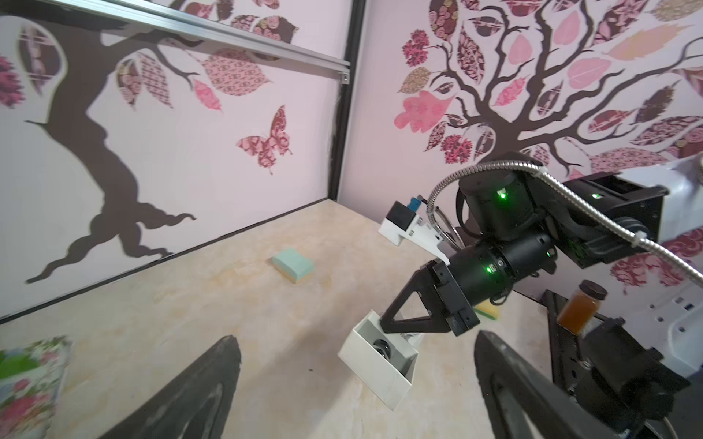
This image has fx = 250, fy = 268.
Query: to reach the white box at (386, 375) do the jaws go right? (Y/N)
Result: Y
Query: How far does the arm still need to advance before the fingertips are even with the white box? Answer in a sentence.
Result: The white box is 3.1 in ahead.
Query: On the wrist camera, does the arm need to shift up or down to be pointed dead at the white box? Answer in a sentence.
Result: Head down to aim at the white box.
